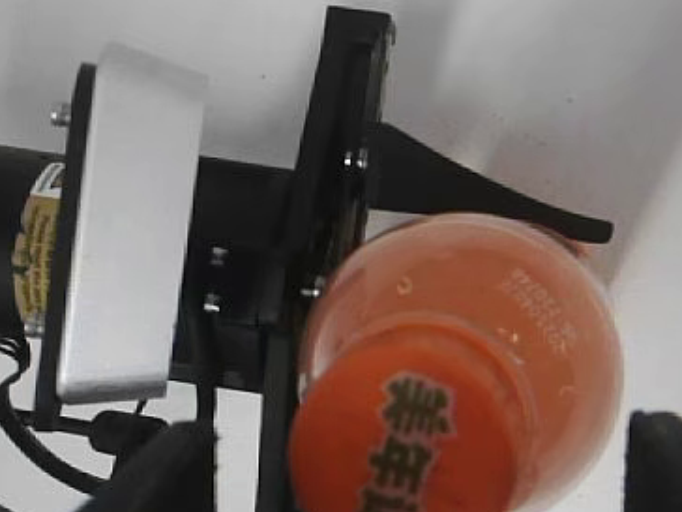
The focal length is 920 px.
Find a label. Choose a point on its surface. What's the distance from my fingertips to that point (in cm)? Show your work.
Where the fingertips would meet: pixel (423, 486), depth ≈ 12.1 cm
Label: pixel (42, 207), depth ≈ 25.3 cm
Ahead = object depth - fingertip depth = 25.3 - 12.1 = 13.2 cm
Right of the fingertips ≈ -10.6 cm
Down from the fingertips ≈ -4.9 cm
Distance = sqrt(ahead^2 + right^2 + down^2) = sqrt(13.2^2 + (-10.6)^2 + (-4.9)^2) = 17.6 cm
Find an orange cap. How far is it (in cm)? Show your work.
Location: (403, 458)
Opposite edges: (291, 470), (512, 433)
Size in the image = sqrt((512 - 291)^2 + (470 - 433)^2) = 224 px
Real size ≈ 3.0 cm
Depth = focal length * real size / size in the image = 920 * 3.0 / 224 = 12.3 cm
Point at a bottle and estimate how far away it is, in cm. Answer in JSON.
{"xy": [461, 364], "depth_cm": 11.5}
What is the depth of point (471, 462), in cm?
11.2
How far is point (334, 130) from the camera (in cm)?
25.8
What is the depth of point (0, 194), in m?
0.257
